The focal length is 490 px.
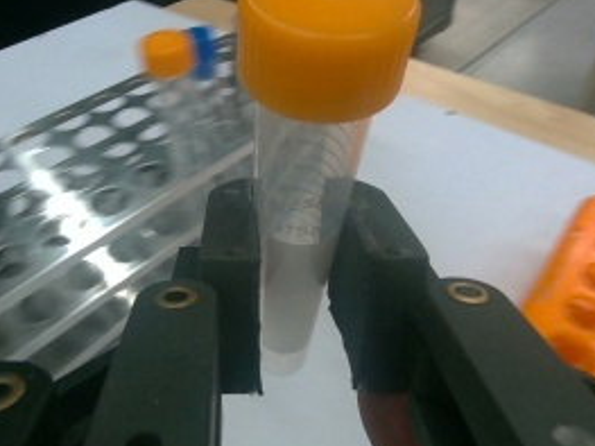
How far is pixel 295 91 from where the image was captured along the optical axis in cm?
5.4

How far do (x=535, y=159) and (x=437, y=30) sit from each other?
1766mm

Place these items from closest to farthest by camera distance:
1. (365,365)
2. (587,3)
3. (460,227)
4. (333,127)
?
(333,127) < (365,365) < (460,227) < (587,3)

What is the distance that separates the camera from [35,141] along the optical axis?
9.25 inches

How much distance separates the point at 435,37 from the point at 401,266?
2.170 metres

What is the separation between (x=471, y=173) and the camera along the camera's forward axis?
342 millimetres

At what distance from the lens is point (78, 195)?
0.682 ft

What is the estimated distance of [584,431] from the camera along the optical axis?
49mm

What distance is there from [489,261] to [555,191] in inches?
3.35

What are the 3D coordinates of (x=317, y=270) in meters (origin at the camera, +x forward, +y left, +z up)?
(0.089, -0.003, -0.008)

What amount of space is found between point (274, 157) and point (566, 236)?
0.211 m

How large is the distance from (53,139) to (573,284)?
24.6 cm

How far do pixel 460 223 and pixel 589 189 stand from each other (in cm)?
9.6

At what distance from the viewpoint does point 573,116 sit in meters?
0.434

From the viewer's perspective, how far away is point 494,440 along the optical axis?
0.052 m

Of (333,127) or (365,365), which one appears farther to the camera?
(365,365)

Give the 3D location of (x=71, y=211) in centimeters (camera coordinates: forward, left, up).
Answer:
(20.1, 9.6, 0.5)

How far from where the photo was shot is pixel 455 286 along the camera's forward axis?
0.074m

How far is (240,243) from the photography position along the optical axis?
7.6 centimetres

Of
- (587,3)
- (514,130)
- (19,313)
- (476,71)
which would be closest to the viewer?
(19,313)

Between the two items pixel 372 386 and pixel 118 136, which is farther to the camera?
pixel 118 136

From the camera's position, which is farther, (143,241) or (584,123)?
(584,123)

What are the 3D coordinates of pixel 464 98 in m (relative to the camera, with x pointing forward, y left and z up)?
(0.454, -0.149, 0.111)
